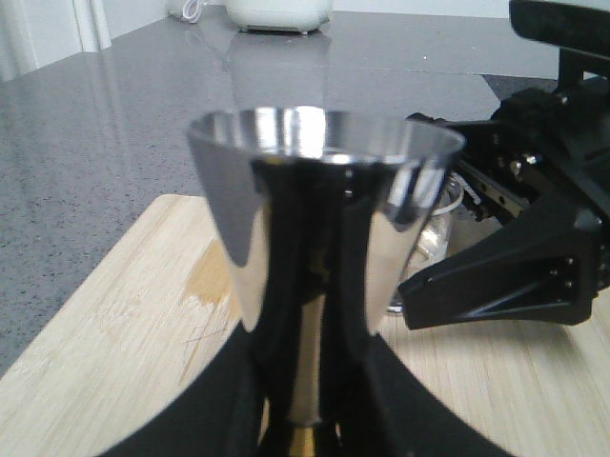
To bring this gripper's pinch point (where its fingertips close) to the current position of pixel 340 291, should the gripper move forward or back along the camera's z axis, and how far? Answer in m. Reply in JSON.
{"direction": "back", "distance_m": 0.047}

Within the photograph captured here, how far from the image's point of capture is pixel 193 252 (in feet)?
0.875

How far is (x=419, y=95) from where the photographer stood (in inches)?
23.78

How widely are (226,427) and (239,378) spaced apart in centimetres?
1.3

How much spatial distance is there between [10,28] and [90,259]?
0.490 m

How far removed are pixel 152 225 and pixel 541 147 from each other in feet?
0.716

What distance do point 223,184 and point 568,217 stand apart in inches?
5.98

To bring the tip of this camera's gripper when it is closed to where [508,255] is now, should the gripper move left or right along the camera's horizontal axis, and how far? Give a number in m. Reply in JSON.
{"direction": "right", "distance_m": 0.075}

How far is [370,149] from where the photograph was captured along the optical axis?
0.356 feet

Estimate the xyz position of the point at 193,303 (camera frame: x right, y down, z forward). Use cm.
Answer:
(-5.5, 4.6, 23.0)

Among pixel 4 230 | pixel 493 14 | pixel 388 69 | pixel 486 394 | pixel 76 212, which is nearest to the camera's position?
pixel 486 394

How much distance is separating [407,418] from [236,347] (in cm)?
3.6

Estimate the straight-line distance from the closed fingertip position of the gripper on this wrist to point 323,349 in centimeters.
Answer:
4.3

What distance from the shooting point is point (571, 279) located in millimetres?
186

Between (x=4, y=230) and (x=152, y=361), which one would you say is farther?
(x=4, y=230)

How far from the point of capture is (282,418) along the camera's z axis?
0.282ft

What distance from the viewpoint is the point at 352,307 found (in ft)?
0.235

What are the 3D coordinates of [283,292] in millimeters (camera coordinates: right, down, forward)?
(-3, 12, 69)

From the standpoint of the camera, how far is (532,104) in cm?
21.7

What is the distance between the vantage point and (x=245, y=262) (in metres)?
0.070

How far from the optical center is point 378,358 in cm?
8.7

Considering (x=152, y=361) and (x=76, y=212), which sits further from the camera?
(x=76, y=212)

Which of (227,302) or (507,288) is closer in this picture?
(507,288)

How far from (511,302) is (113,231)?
0.246 metres

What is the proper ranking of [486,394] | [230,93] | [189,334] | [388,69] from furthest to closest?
[388,69] > [230,93] > [189,334] > [486,394]

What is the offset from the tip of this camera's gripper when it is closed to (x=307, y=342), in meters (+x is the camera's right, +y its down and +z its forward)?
(0.001, -0.012, -0.042)

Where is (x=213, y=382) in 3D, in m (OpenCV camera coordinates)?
(-0.016, 0.029, 0.080)
